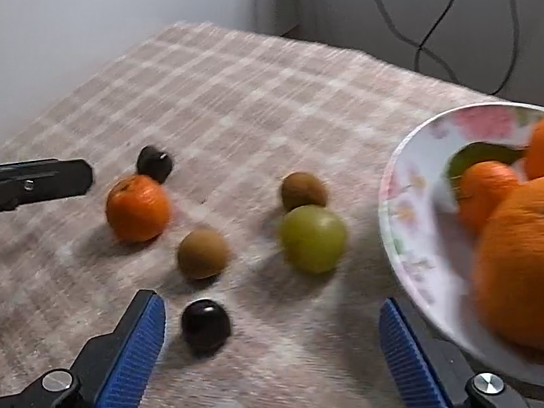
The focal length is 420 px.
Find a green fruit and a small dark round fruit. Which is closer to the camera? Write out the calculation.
Green fruit: pixel (312, 232), depth ≈ 19.4 cm
Small dark round fruit: pixel (207, 326), depth ≈ 17.4 cm
Comparison: 17.4 < 19.4
Closer to the camera: small dark round fruit
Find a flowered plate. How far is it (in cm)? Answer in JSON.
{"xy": [427, 244], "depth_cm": 18.5}
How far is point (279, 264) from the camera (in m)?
0.214
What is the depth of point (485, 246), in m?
0.150
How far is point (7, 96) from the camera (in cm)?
36.5
